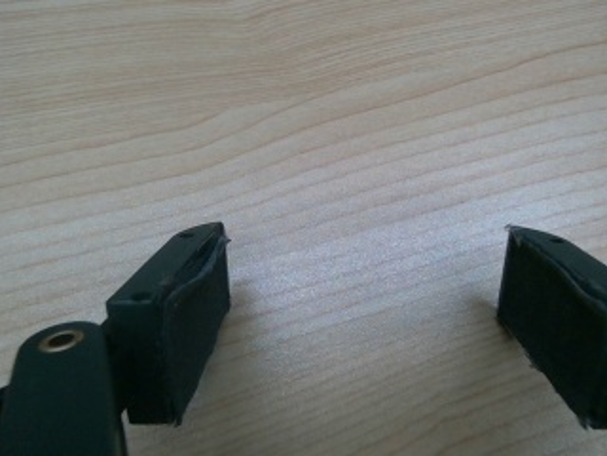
Compute the depth of point [86, 154] in camera coordinates. Use meters. Roughly is fine. -> 0.13 m
Where along the depth axis is point [207, 160], counting from the camera, in meters? Roughly is fine. -> 0.13 m
how much deeper in the frame is point [14, 42] than point [234, 297]
Use meters. Roughly is fine. -> 0.04 m
Need depth of point [416, 48] from the camera. Use meters. Roughly is fine. -> 0.16 m
What's the depth to point [279, 107], in meters? Roughly is fine. -> 0.14 m
